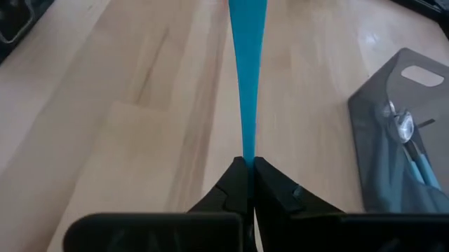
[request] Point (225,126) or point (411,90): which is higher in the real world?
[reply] point (411,90)
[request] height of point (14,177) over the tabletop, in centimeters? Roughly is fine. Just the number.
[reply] 0
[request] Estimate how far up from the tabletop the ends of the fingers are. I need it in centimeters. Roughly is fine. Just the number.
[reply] 9
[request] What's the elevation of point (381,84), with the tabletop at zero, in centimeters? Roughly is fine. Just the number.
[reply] 5
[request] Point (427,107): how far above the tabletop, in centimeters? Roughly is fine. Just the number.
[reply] 3
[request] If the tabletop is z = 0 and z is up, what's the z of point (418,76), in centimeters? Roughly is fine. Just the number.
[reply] 6
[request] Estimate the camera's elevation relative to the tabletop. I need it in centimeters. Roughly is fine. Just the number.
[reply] 19
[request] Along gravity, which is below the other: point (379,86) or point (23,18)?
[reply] point (23,18)
